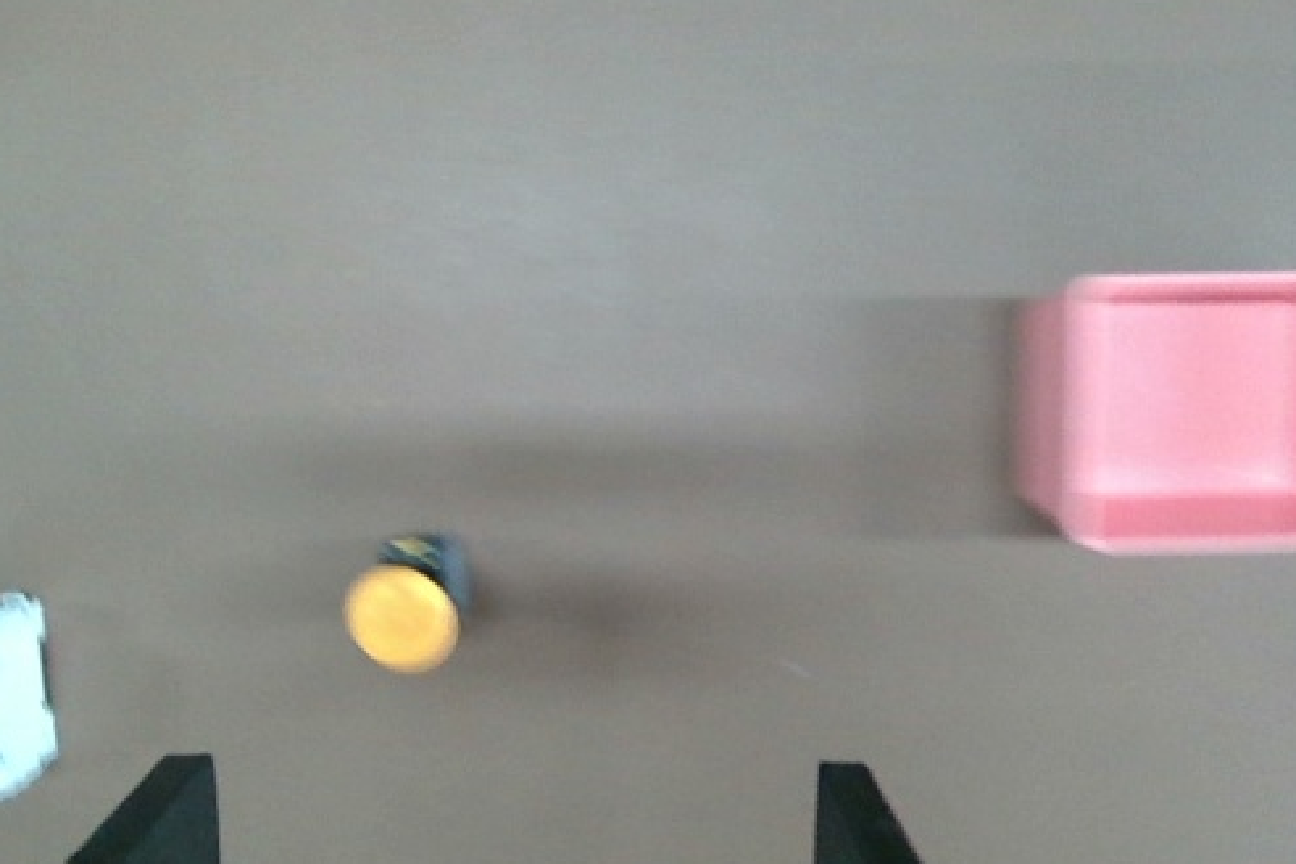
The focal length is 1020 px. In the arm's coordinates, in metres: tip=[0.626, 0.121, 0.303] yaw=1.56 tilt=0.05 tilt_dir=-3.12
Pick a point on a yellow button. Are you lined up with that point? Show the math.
Yellow button: pixel (404, 617)
Where the gripper would land: (565, 507)
Error right in the picture ≈ -0.060 m
Error up in the picture ≈ -0.030 m
Picture right, in the arm's axes = (cos(yaw), sin(yaw)) = (cos(1.56), sin(1.56)) = (0.011, 1.000)
Picture up, in the arm's axes = (-sin(yaw), cos(yaw)) = (-1.000, 0.011)
Move = error right × picture right + error up × picture up = -0.060 × (0.011, 1.000) + (-0.030) × (-1.000, 0.011) = (0.029, -0.060) m
Goal = tip + move = (0.626, 0.121) + (0.029, -0.060) = (0.655, 0.061) m
Distance to move = √(0.029² + (-0.060)²) = 0.067 m
Lined up (within 0.02 m)? 0.067 ≥ 0.02, so no
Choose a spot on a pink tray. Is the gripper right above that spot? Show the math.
Pink tray: pixel (1205, 412)
Where the gripper would land: (565, 507)
Error right in the picture ≈ 0.295 m
Error up in the picture ≈ 0.041 m
Picture right, in the arm's axes = (cos(yaw), sin(yaw)) = (cos(1.56), sin(1.56)) = (0.011, 1.000)
Picture up, in the arm's axes = (-sin(yaw), cos(yaw)) = (-1.000, 0.011)
Move = error right × picture right + error up × picture up = 0.295 × (0.011, 1.000) + 0.041 × (-1.000, 0.011) = (-0.038, 0.295) m
Goal = tip + move = (0.626, 0.121) + (-0.038, 0.295) = (0.588, 0.416) m
Distance to move = √((-0.038)² + 0.295²) = 0.297 m
Lined up (within 0.02 m)? 0.297 ≥ 0.02, so no
